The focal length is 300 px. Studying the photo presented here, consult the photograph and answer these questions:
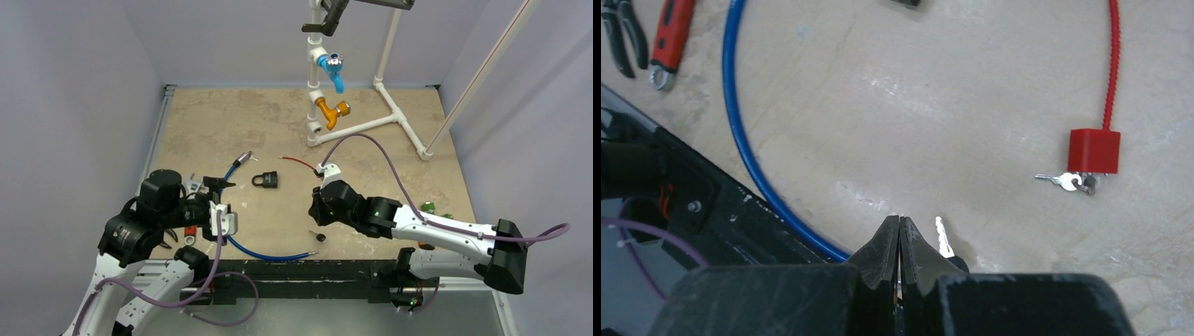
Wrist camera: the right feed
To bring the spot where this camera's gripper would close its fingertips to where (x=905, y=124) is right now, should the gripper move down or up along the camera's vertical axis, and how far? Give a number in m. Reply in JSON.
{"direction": "up", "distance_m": 0.069}

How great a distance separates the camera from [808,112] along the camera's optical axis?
0.312 meters

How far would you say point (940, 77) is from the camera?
26.8 centimetres

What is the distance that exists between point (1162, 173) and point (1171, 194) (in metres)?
0.016

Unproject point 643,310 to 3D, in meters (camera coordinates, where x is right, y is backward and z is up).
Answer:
(-0.338, -0.390, -0.180)

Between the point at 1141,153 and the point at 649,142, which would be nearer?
the point at 1141,153

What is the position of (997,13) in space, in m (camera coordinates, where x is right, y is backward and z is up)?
(0.079, -0.251, 0.132)

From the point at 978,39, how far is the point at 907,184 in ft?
0.458

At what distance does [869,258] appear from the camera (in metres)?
0.087

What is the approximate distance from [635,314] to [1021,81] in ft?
1.768

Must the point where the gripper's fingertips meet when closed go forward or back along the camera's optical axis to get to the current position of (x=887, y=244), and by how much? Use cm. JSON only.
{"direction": "back", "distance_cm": 4.9}

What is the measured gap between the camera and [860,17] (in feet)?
0.955

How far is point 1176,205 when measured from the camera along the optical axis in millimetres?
216

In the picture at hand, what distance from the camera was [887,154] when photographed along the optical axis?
0.285 metres

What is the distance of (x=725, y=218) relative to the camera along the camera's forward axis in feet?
1.137

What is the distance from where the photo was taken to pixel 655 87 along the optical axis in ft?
1.209

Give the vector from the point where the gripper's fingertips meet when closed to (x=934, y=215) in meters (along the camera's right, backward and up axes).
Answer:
(0.030, -0.125, -0.012)

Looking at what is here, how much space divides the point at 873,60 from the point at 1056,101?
0.165 metres

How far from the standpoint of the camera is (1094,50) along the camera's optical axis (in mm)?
230

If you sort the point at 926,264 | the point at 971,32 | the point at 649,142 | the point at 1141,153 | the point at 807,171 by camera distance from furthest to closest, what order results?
the point at 649,142, the point at 807,171, the point at 971,32, the point at 1141,153, the point at 926,264

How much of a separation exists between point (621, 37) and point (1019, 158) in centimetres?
52.1

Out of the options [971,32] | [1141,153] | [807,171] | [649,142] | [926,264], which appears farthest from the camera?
[649,142]

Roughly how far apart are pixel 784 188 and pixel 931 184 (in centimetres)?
16.0

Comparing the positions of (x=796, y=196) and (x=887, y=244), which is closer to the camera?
(x=887, y=244)

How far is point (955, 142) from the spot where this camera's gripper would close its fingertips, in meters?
0.137

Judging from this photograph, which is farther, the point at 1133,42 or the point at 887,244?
the point at 1133,42

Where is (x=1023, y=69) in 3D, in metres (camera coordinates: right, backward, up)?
(0.098, -0.246, 0.083)
